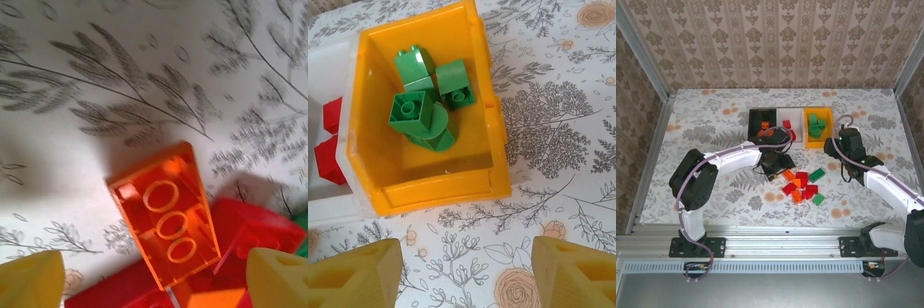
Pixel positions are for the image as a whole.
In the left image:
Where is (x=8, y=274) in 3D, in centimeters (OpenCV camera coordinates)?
(-3.8, 3.1, 7.2)

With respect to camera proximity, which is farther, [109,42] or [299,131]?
[299,131]

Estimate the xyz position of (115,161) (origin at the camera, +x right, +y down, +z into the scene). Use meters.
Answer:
(-0.015, 0.003, 0.114)

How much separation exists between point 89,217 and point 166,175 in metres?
0.042

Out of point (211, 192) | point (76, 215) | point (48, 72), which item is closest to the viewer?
point (48, 72)

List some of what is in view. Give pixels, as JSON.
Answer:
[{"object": "clear orange lego", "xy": [166, 215]}]

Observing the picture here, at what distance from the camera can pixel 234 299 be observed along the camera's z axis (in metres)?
0.134

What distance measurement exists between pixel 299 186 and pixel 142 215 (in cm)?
10.7

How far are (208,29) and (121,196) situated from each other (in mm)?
68

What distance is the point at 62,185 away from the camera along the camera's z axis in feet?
0.362

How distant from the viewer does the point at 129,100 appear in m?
0.105

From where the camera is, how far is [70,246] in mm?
125

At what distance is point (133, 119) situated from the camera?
10.9 centimetres

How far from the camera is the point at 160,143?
118mm

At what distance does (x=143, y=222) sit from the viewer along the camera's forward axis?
4.26 inches

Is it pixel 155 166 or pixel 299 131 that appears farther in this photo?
pixel 299 131

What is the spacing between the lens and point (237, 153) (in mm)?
137

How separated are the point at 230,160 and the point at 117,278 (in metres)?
0.079
